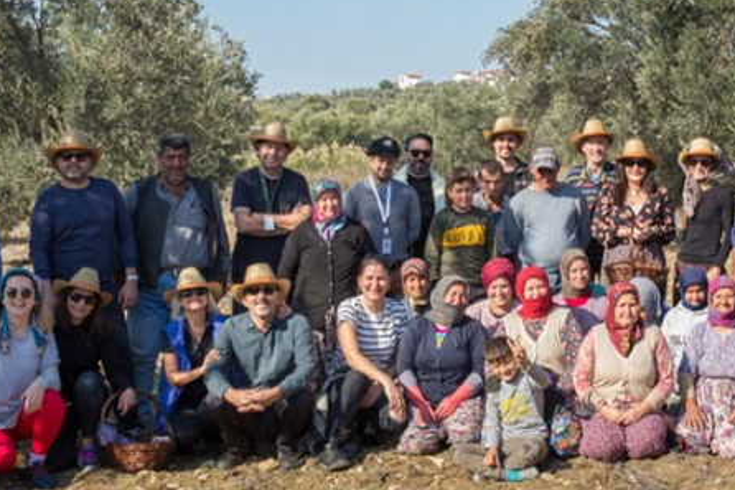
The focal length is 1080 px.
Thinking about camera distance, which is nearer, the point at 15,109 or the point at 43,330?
the point at 43,330

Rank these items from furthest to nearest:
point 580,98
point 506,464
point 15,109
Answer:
point 580,98 → point 15,109 → point 506,464

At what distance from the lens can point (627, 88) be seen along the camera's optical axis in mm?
22249

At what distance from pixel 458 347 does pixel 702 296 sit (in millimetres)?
1814

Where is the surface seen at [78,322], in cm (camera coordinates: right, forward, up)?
(-193, 757, -52)

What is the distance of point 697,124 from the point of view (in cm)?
1970

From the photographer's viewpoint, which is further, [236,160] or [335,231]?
[236,160]

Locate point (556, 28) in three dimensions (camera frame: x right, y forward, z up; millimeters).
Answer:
(4044, 22805, 4645)

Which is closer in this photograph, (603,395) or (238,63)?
(603,395)

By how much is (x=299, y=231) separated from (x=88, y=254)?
1.49 m

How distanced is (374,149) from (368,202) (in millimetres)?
419

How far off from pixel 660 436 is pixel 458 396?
1.38 m

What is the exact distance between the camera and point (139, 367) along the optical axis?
318 inches

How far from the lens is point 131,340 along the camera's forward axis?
324 inches

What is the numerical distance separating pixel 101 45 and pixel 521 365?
13.4 m

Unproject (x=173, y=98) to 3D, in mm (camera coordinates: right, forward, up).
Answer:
(-3346, 19290, 2567)

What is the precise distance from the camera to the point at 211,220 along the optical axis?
822 centimetres

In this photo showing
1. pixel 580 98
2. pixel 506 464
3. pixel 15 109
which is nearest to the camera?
pixel 506 464

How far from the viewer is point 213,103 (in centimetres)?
2113

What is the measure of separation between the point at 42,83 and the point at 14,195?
7.33ft

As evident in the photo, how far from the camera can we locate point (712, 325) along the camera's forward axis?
284 inches

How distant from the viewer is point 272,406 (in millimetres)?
7448

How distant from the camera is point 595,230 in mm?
8148
